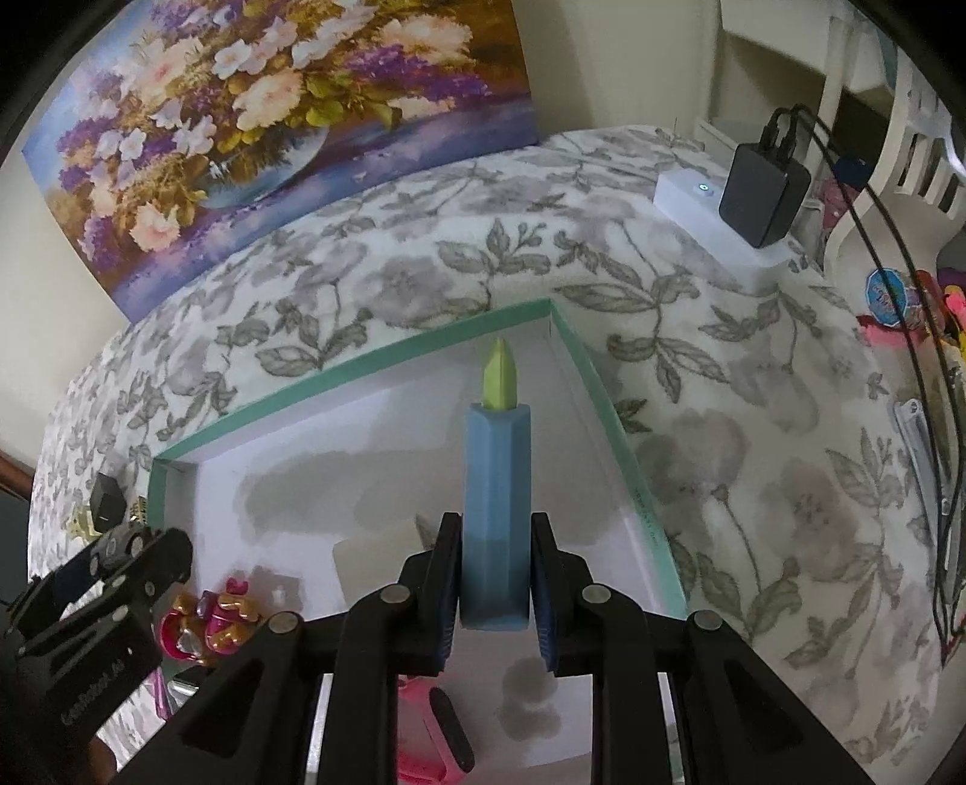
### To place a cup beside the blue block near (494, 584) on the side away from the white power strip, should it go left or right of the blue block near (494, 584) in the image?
left

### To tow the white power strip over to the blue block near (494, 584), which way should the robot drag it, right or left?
left

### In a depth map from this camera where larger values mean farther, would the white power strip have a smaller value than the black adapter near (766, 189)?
no

